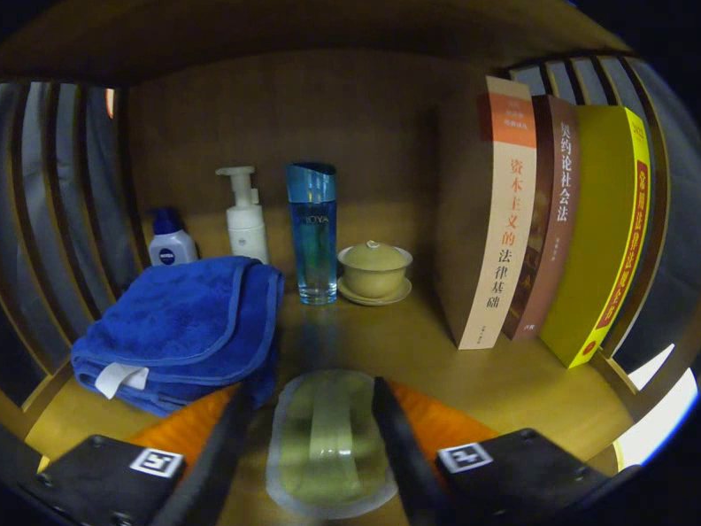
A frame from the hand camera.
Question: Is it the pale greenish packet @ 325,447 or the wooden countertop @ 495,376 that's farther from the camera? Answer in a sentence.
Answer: The wooden countertop, it's more distant.

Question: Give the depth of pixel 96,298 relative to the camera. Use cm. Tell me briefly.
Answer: Looks like 23.8 cm.

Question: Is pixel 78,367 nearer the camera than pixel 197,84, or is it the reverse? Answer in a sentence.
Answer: Pixel 78,367 sits closer.

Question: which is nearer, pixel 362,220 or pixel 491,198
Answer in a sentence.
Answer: The closer one is pixel 491,198.

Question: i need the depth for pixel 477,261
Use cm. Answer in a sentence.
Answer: That's 23.1 cm.

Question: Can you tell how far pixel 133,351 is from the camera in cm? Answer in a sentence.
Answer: The camera is 16.5 cm from pixel 133,351.

